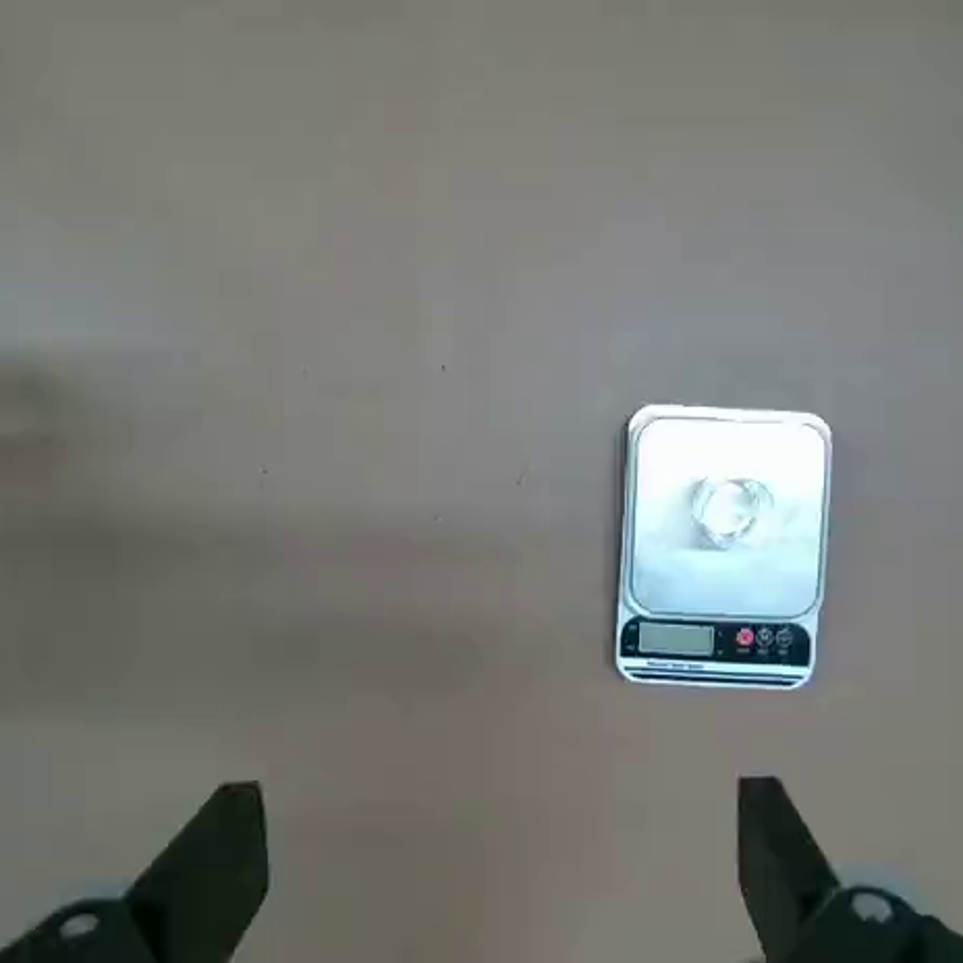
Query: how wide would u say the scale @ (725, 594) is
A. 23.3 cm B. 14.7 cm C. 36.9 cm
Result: B
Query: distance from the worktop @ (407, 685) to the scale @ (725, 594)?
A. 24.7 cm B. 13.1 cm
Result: A
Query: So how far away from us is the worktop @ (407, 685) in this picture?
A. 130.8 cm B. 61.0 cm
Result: B
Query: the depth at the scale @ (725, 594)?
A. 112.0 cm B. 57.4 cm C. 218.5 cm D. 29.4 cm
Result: B
